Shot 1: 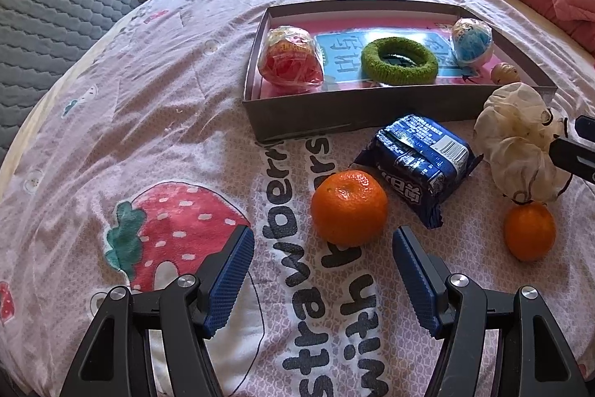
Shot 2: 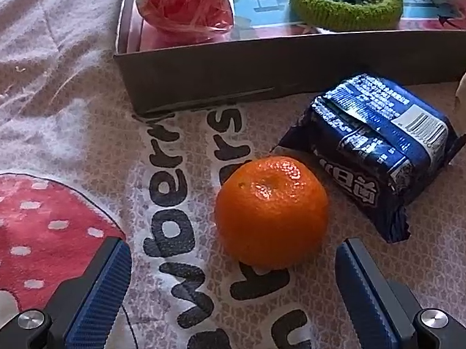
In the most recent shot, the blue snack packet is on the right.
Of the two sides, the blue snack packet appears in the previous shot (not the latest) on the right.
